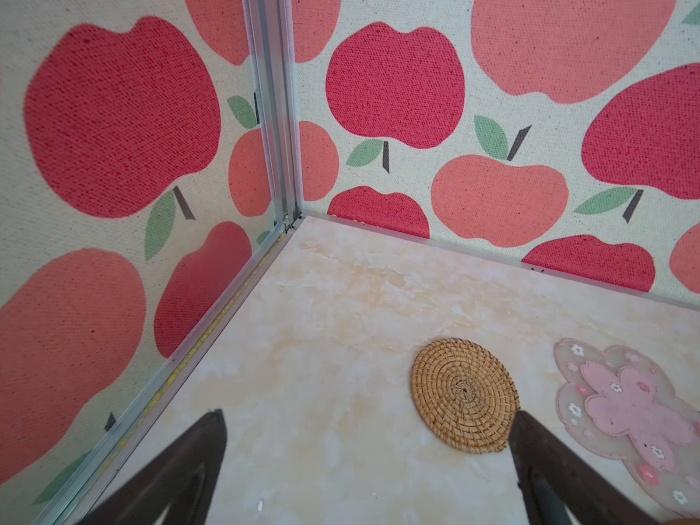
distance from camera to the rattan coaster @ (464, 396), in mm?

It's roughly 286 mm from the lens.

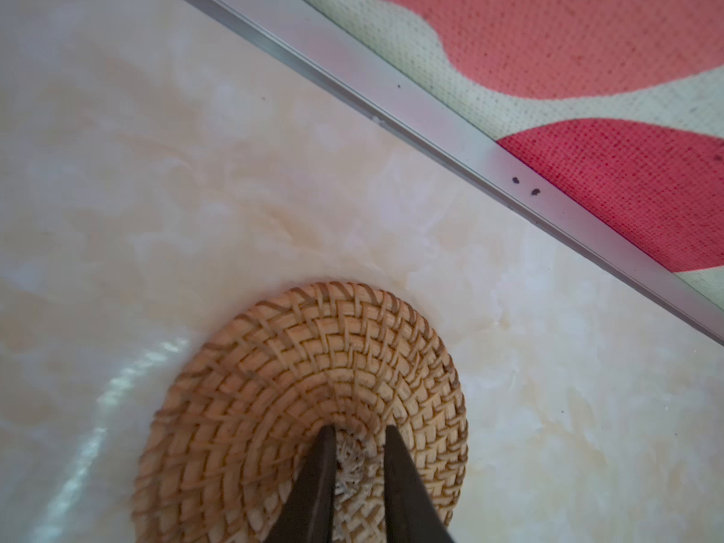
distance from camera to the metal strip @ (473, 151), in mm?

It's roughly 152 mm from the lens.

